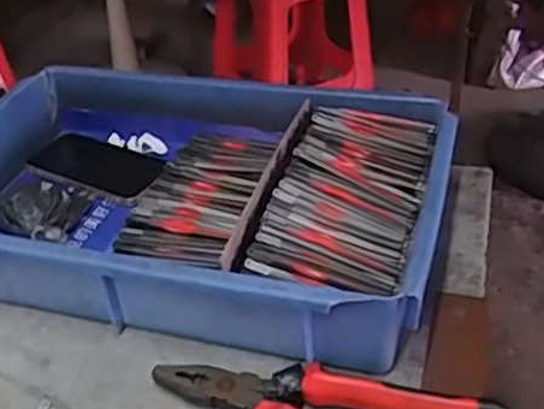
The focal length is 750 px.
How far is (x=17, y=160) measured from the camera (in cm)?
77.0

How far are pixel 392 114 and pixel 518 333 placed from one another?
0.882 metres

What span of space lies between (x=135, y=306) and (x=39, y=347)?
8.6 centimetres

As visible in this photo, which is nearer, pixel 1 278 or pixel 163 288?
pixel 163 288

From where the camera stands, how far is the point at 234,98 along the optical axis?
75.0 centimetres

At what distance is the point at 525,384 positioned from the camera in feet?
4.335

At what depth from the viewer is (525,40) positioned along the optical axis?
7.728ft

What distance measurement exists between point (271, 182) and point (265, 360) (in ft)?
0.464

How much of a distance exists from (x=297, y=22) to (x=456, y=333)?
177.6 centimetres

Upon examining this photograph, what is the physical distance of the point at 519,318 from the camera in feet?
4.874

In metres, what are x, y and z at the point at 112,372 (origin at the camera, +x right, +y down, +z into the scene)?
(-0.116, 0.122, 0.543)

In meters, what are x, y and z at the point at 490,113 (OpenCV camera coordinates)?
(0.629, -0.263, 2.203)

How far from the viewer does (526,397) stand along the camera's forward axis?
1.291m

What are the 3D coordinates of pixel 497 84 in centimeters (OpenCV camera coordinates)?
(72.6, -38.7, 245.8)

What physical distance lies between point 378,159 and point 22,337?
1.074 ft

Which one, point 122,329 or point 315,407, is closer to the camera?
point 315,407

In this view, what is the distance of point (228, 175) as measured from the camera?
0.697m

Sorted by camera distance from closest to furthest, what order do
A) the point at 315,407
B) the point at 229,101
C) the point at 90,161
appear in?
the point at 315,407 < the point at 229,101 < the point at 90,161

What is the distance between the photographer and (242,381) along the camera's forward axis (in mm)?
505

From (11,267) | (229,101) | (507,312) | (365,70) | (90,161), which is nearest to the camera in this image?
(11,267)

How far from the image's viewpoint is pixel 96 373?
1.773ft

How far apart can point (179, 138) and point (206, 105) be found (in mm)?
54

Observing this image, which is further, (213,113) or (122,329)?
(213,113)
